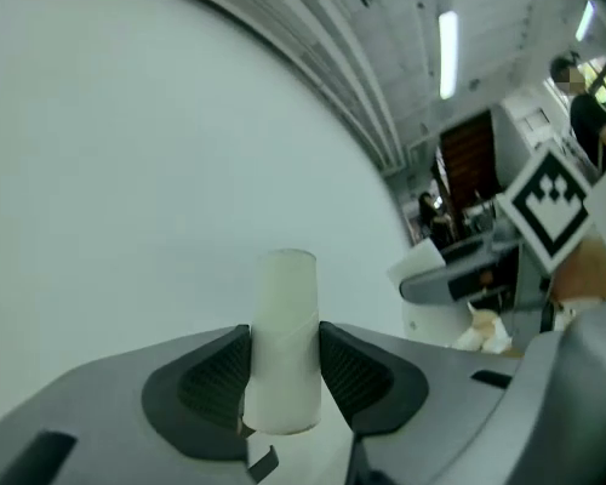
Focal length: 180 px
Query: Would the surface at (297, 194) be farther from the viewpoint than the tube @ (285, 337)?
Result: Yes.
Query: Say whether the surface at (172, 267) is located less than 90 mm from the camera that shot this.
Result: No.
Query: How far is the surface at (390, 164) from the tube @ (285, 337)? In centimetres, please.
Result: Roughly 352.4 cm.
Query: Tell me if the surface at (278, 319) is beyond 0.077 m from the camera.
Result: Yes.
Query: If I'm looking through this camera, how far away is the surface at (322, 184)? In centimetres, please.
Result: I'd say 55.7 cm.
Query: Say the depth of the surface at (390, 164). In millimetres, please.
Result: Estimated at 2936 mm.
